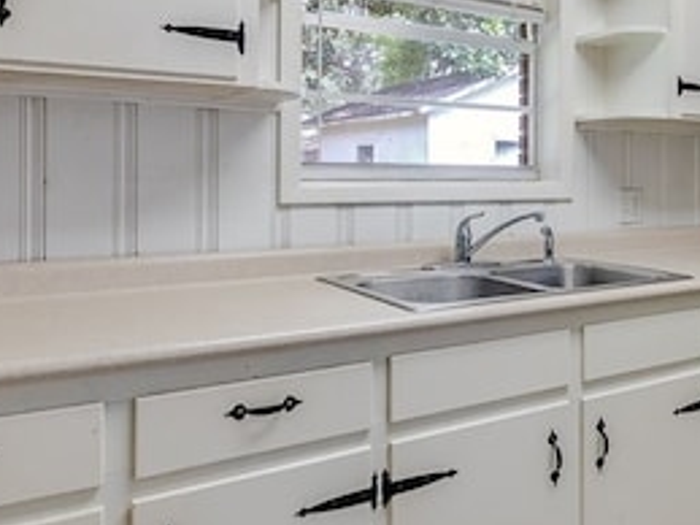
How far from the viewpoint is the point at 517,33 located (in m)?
2.35

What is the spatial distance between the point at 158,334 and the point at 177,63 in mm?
534

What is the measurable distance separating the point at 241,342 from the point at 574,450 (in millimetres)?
820

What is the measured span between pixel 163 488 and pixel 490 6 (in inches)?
65.3

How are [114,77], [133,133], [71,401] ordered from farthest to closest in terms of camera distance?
[133,133], [114,77], [71,401]

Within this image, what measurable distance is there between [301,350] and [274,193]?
0.67 m

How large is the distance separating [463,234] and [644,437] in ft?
2.37

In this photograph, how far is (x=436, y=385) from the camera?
59.4 inches

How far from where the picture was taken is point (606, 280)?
2119 millimetres

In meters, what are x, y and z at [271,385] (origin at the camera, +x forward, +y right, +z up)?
(1.38, -0.12, -0.20)

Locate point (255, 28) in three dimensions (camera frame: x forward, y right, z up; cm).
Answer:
(160, -18, 49)

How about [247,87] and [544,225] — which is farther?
[544,225]

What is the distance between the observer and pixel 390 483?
1491mm

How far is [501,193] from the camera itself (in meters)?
2.24

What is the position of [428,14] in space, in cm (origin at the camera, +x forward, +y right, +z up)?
(222, 25, 76)

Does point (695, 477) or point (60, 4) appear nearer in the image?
point (60, 4)

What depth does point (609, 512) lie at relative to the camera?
1.74m

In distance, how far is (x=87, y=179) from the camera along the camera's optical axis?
179 cm

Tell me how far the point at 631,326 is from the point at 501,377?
1.28ft

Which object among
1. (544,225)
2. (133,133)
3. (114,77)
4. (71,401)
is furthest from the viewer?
(544,225)

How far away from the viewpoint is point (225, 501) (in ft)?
4.51

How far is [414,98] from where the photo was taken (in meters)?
2.22

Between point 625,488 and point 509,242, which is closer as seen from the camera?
point 625,488
